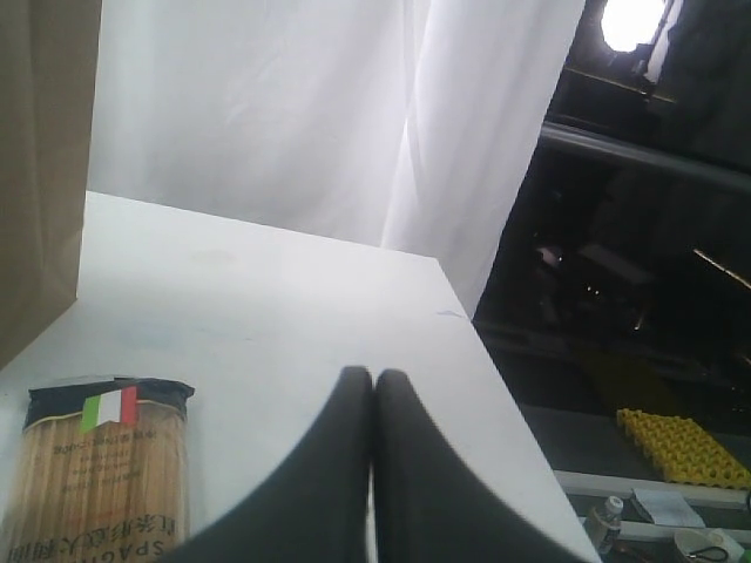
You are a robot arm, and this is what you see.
Robot, how far forward along the tool axis is the spaghetti packet at <99, 480> from your fingertips?
1) 0.082 meters
2) 0.045 meters
3) 0.149 meters
3

left or right of the jaws: the spaghetti packet at <99, 480>
1) right
2) left
2

How big a vertical shift, in the tool frame, aims the gripper at the spaghetti packet at <99, 480>?
1) 0.147 meters down
2) 0.147 meters up
1

